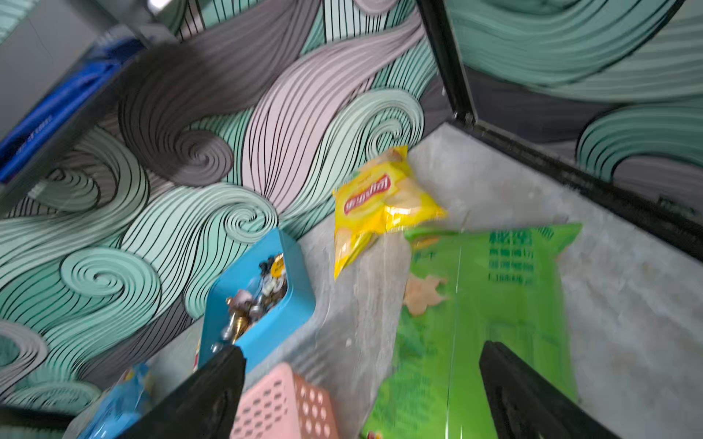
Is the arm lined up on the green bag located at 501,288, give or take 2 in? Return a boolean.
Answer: false
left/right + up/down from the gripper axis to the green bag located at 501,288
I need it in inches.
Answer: 4.6 in right; 2.0 in down
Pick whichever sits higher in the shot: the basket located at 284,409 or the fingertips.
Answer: the fingertips
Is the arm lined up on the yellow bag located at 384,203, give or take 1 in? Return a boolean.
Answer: false
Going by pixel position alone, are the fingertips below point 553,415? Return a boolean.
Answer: false
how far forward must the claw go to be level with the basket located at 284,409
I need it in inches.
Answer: 3.0 in
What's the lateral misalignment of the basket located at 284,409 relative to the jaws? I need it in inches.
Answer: 2.9 in left
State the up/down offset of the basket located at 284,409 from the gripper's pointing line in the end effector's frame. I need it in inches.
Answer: 7.1 in down
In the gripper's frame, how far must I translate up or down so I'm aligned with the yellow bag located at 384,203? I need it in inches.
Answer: 1.8 in down
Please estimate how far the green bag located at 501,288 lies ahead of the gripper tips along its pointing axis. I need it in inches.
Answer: 3.7 in
